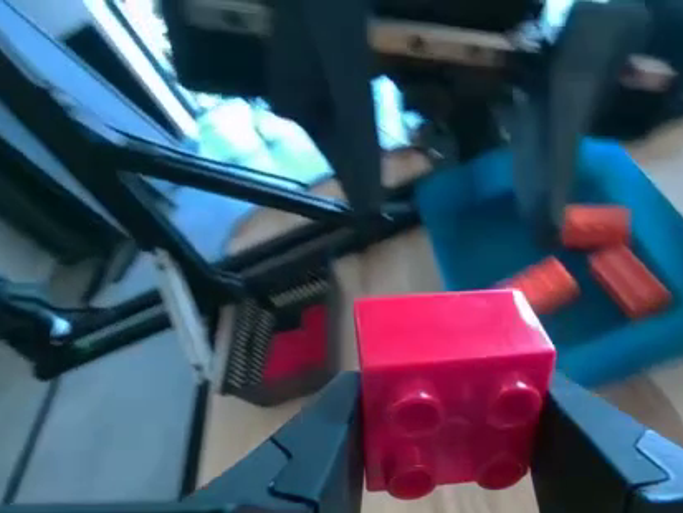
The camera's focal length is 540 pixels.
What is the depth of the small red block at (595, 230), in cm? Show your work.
Real span ≈ 3.7 cm
Opposite edges: (595, 206), (595, 247)
Span in the image = 247 - 206 = 41 px
Depth = focal length · real span / span in the image = 540 · 3.7 / 41 = 48.7 cm
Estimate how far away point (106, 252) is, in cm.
294.4
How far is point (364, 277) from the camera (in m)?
0.59
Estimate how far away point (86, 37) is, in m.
2.81
